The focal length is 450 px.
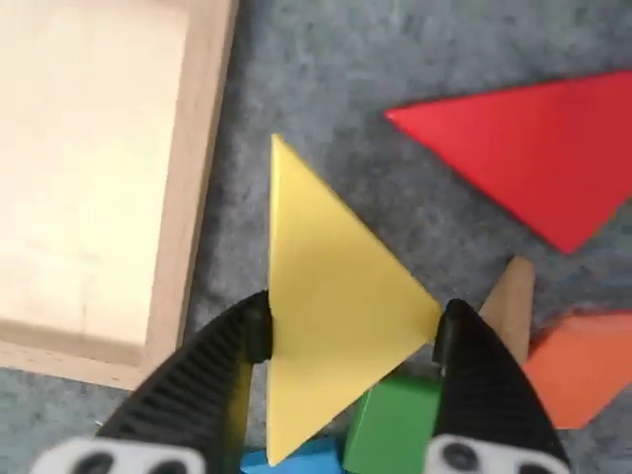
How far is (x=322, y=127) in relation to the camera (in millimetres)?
129

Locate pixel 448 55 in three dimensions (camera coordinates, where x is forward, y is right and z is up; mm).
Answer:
(122, 37, 48)

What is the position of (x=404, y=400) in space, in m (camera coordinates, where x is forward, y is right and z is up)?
(0.148, 0.031, -0.055)

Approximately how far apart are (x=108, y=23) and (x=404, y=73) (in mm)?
80

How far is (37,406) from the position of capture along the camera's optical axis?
0.159 metres

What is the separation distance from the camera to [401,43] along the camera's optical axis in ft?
0.398

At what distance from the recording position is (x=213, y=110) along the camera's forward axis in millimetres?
122

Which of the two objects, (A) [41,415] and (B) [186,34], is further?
(A) [41,415]

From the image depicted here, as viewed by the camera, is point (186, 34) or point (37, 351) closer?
point (186, 34)

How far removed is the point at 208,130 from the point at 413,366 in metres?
0.102

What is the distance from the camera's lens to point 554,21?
11.9 centimetres

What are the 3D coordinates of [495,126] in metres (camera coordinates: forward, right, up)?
(0.126, 0.051, 0.029)

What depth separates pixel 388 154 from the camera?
131 mm

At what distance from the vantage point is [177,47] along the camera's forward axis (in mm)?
120

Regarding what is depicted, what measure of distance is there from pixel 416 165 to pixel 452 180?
0.040ft

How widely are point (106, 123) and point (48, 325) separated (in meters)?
0.070

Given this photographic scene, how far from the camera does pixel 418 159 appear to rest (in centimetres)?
13.1

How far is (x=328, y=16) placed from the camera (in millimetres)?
119

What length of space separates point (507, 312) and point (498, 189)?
0.039m

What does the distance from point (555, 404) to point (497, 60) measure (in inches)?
4.27

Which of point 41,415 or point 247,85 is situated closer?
point 247,85
